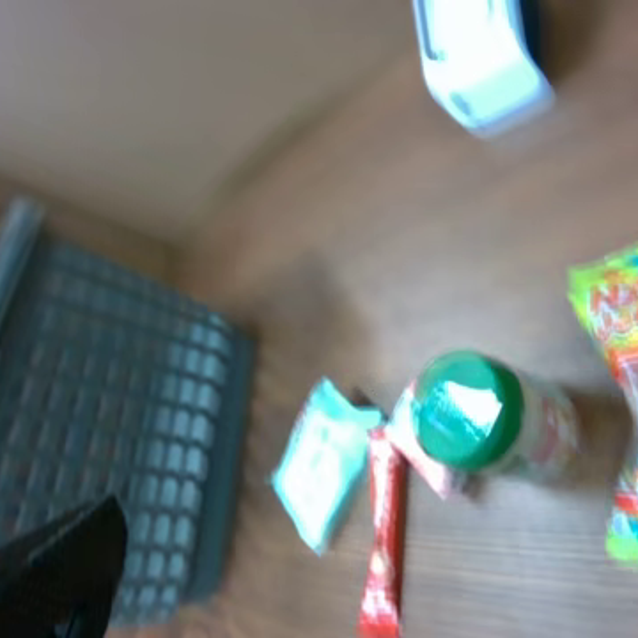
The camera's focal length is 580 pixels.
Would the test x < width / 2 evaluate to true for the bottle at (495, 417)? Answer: no
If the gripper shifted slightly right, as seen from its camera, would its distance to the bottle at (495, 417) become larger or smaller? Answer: smaller
